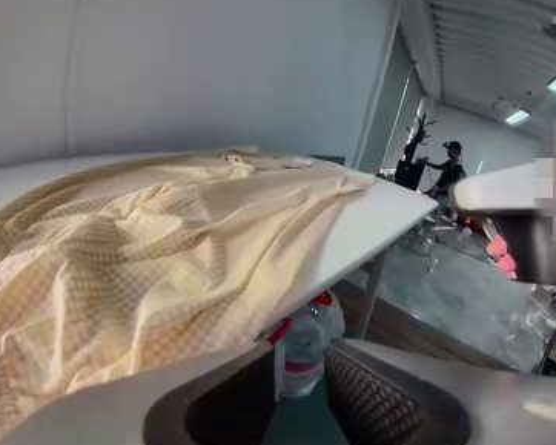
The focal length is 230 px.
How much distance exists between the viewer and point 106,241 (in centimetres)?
18.4

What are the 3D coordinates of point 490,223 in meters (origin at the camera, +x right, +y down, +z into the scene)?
(0.173, -0.001, 0.148)

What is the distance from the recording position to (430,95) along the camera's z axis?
378.1cm

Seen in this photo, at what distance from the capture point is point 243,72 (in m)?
0.77

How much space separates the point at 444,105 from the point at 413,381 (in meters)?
5.50

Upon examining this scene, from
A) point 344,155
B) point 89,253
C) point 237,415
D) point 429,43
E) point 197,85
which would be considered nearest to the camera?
point 237,415

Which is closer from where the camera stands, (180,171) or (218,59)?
(180,171)

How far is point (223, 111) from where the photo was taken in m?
0.79

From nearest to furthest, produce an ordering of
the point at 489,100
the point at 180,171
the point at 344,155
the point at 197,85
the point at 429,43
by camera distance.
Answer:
the point at 180,171 < the point at 197,85 < the point at 344,155 < the point at 429,43 < the point at 489,100

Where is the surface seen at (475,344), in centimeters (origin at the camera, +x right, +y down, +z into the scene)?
(163.2, 101.4, 140.7)

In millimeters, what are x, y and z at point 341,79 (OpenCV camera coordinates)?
(380, -885, 1265)

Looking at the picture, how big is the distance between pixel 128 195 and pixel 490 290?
3527mm

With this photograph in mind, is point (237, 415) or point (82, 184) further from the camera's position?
point (82, 184)

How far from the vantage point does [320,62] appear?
1056 millimetres

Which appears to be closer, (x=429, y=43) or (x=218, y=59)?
(x=218, y=59)

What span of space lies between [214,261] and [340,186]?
0.39 m

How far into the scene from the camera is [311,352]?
588 mm

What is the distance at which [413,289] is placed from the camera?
2023mm

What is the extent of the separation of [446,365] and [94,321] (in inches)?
6.85

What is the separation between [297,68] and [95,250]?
1.11 meters

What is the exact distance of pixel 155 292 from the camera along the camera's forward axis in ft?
0.48

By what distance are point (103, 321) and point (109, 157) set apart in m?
0.54

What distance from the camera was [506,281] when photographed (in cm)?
242.4
